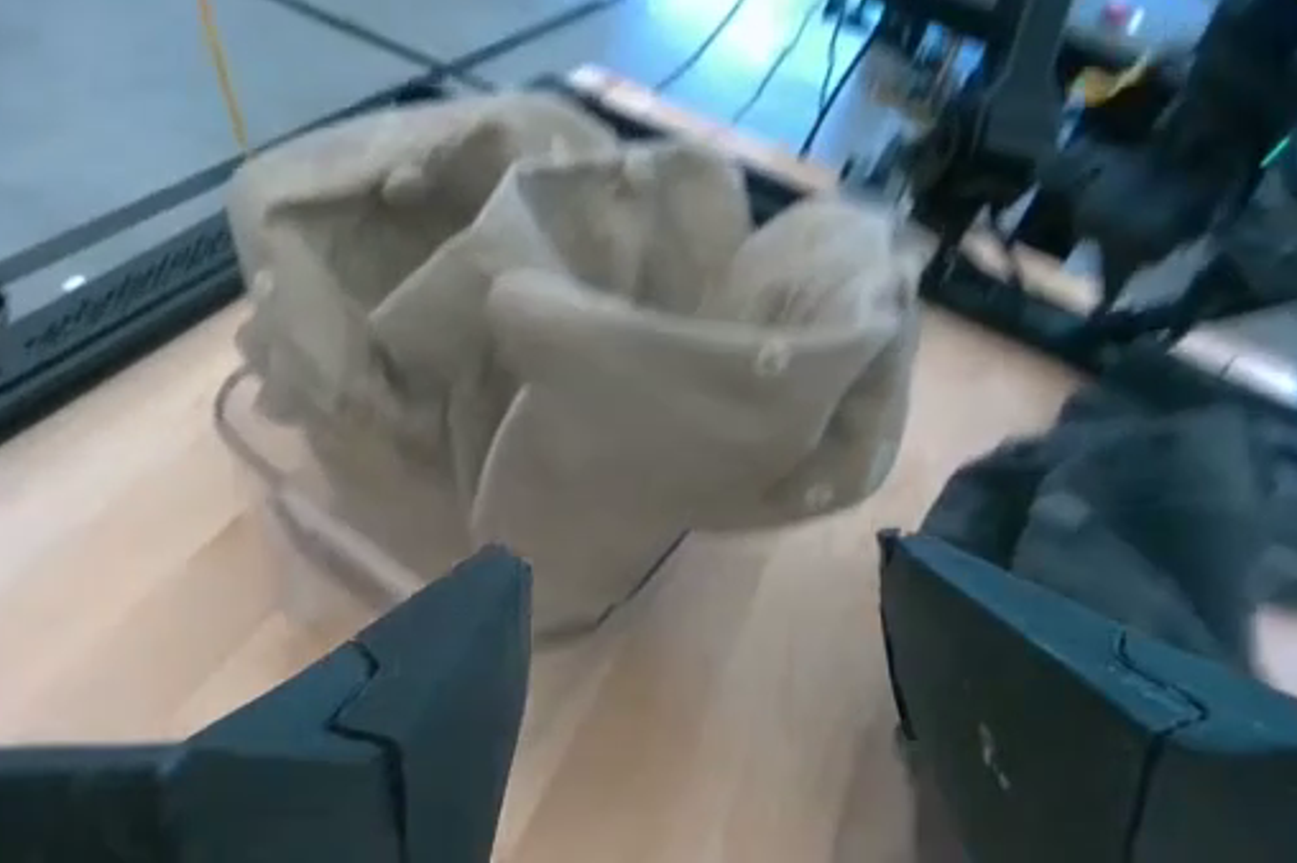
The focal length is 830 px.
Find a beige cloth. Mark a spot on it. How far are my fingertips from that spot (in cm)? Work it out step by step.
Where the fingertips would meet: pixel (699, 557), depth ≈ 11.0 cm
Beige cloth: pixel (583, 374), depth ≈ 22.5 cm
Ahead = object depth - fingertip depth = 22.5 - 11.0 = 11.5 cm
Right of the fingertips ≈ -2.1 cm
Down from the fingertips ≈ -2.9 cm
Total distance = √(ahead² + right² + down²) = √(11.5² + (-2.1)² + (-2.9)²) = 12.0 cm
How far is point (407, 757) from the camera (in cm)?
6.3
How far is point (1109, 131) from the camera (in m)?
1.017
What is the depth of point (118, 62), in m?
2.417
